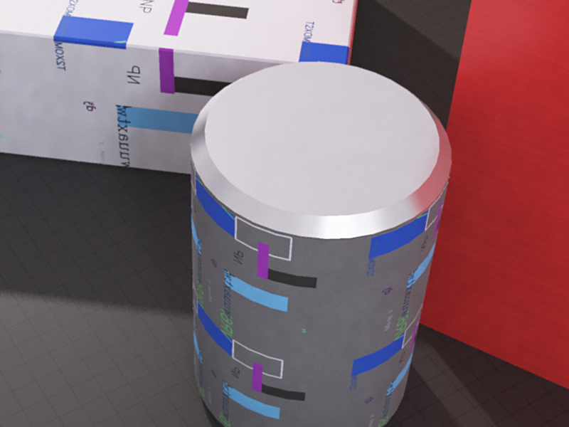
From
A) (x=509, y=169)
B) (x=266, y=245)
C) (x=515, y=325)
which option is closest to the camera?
(x=266, y=245)

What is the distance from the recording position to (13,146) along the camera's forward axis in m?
0.459

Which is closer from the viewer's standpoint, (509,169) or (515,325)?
(509,169)

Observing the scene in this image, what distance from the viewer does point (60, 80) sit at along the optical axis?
0.431 metres

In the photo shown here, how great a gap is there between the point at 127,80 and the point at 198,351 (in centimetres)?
12.0

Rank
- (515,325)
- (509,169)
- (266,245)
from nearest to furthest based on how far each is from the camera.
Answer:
1. (266,245)
2. (509,169)
3. (515,325)

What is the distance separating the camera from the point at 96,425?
0.370 m

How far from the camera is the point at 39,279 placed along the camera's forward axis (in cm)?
41.4

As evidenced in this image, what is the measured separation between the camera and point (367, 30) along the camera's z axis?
1.757ft

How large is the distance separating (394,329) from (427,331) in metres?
0.079

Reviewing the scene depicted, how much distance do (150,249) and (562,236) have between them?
160mm

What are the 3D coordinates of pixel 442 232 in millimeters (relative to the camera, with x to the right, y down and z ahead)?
(53, 6, 373)

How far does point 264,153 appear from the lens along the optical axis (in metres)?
0.305

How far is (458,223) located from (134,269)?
12.7 centimetres

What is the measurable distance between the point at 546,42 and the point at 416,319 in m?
0.094

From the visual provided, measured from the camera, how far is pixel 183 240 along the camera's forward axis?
432mm

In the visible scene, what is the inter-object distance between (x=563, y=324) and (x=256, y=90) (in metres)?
0.134

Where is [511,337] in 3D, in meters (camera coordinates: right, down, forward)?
(0.079, 0.043, 0.388)

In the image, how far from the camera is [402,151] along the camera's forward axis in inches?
12.14

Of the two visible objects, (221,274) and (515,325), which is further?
(515,325)

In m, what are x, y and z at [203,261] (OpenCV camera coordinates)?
(-0.024, 0.014, 0.324)

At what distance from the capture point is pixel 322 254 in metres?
0.293

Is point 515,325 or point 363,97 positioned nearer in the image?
point 363,97
